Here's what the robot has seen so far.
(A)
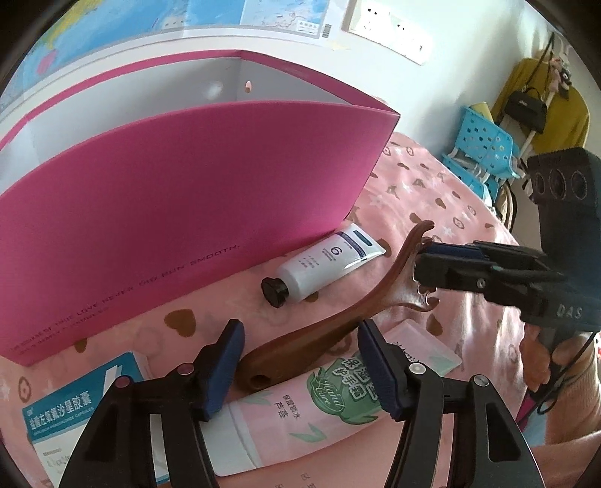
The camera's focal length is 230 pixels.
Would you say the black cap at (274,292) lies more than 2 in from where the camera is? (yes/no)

yes

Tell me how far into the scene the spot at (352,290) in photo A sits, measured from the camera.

6.1 in

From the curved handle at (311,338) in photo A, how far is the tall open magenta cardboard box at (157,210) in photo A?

3.4 in

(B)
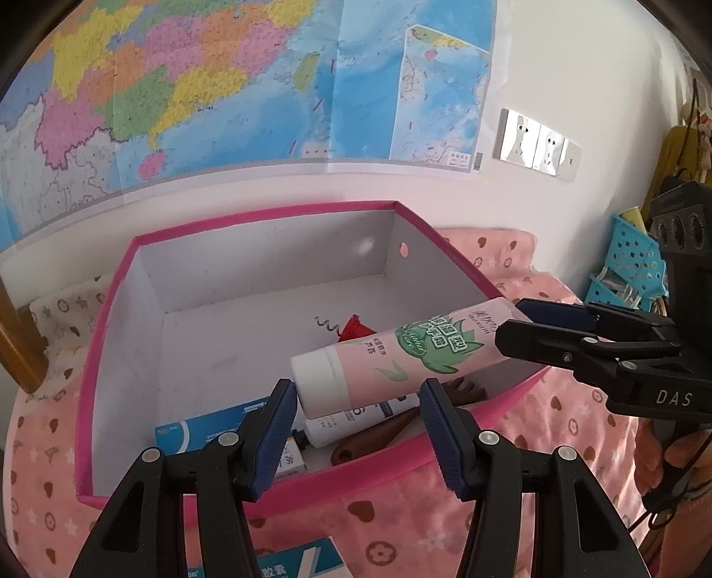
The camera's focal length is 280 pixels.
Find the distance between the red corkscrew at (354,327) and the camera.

9.8 in

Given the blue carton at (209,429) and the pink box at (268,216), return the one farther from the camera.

the pink box

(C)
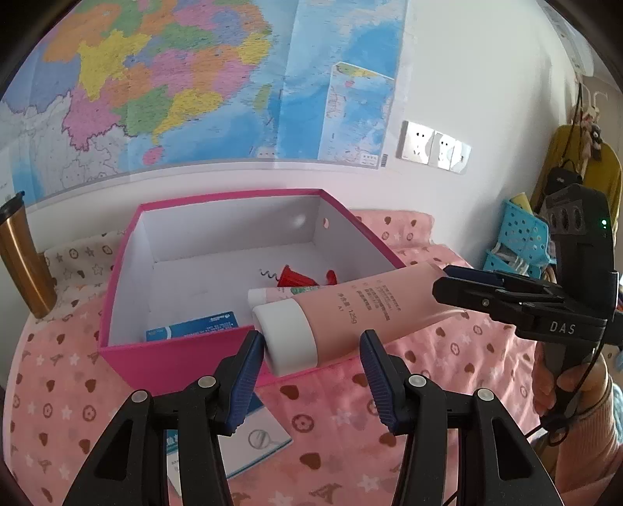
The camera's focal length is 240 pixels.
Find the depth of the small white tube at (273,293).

10.9 in

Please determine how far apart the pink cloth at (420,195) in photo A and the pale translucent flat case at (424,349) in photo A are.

8.3 in

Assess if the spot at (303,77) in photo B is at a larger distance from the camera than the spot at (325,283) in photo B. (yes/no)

no

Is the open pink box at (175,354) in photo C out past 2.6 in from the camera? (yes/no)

yes

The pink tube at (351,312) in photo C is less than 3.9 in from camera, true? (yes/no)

no

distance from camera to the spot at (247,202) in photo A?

3.9 in

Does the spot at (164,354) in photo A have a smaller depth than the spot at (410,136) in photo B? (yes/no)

yes

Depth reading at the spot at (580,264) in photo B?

23.9 in

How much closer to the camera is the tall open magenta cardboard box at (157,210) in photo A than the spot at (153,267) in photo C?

9.8 in

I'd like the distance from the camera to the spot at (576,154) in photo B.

14.8 in

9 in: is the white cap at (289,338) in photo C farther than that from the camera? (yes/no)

no

